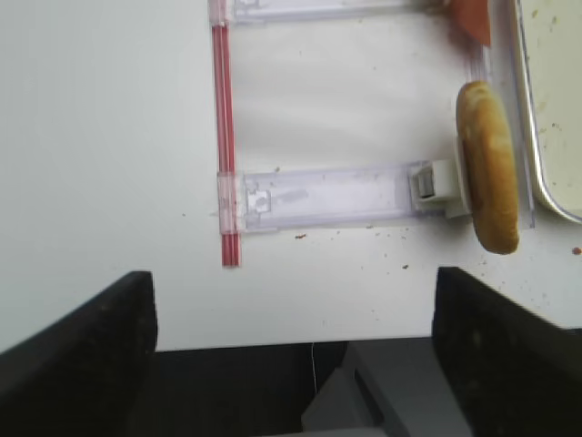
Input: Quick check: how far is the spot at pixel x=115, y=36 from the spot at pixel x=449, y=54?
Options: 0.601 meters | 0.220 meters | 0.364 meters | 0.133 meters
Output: 0.220 meters
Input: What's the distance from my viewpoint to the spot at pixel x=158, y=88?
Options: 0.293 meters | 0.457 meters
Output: 0.293 meters
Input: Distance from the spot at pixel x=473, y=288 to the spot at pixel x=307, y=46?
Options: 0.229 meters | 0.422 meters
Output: 0.229 meters
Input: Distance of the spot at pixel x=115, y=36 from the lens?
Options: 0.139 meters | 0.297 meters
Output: 0.297 meters
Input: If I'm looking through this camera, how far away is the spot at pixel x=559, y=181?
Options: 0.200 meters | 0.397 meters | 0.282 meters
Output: 0.282 meters
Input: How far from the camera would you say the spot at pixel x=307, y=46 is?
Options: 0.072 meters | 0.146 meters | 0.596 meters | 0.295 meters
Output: 0.295 meters
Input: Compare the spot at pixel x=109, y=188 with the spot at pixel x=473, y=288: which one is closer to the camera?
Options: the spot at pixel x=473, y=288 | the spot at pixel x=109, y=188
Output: the spot at pixel x=473, y=288
